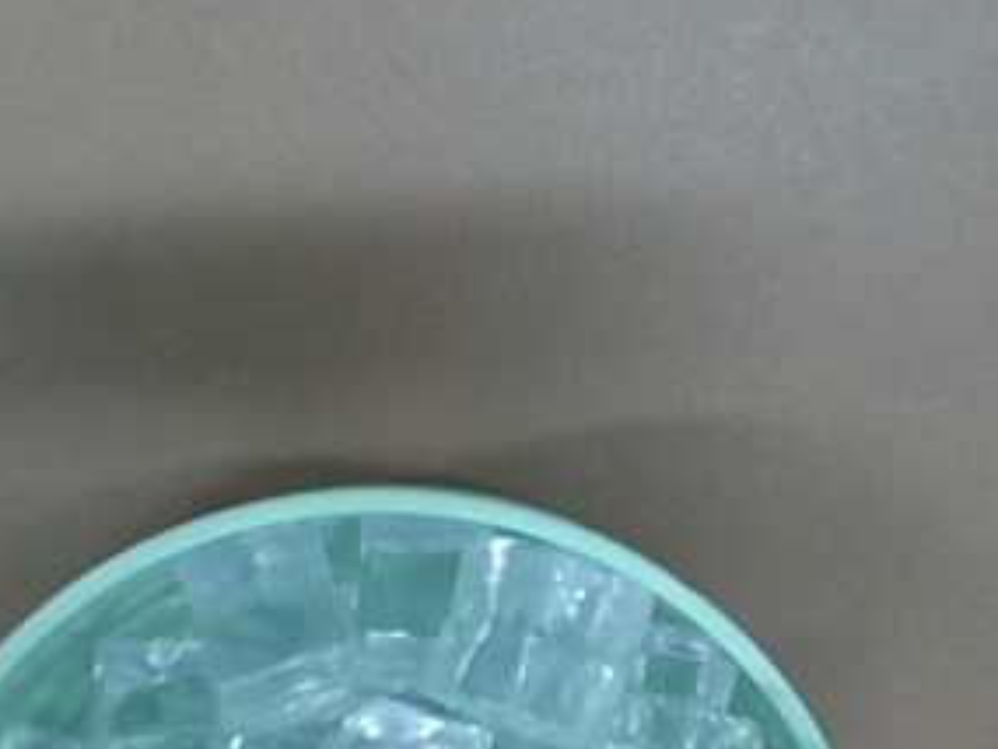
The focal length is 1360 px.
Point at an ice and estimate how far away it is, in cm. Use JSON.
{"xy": [534, 656], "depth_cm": 18.9}
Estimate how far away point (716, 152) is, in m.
0.22
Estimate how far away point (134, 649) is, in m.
0.19
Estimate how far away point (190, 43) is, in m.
0.21
